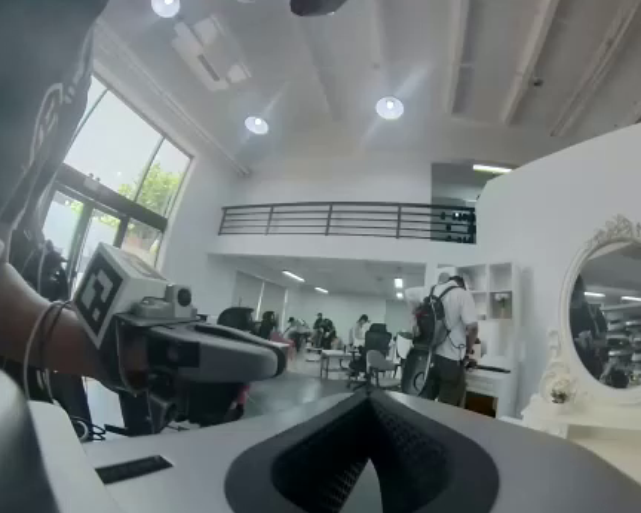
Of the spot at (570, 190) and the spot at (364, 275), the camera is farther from the spot at (364, 275).
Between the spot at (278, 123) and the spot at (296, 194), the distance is 1.89 meters.
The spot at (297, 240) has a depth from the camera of 4.90 meters.
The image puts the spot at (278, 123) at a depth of 5.24 meters.
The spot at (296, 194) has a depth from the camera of 5.24 meters.
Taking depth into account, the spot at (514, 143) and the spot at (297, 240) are 5.68 meters apart.
